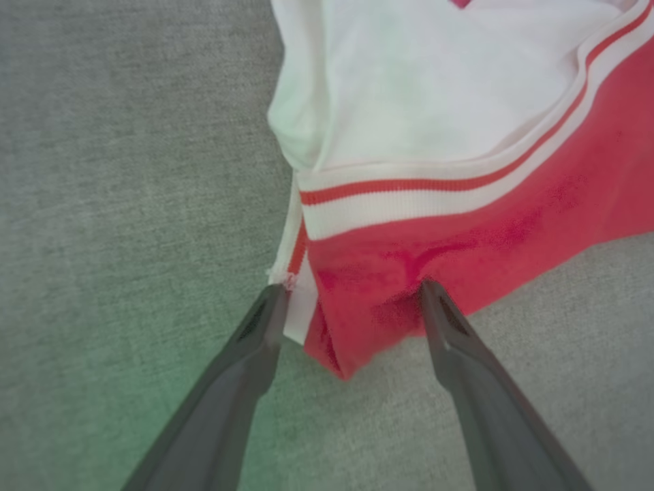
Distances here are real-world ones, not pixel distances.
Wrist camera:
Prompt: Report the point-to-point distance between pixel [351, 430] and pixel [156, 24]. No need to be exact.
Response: Approx. 14 cm

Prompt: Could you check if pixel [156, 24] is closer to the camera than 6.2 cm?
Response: No

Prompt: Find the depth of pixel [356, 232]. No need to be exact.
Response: Approx. 10 cm

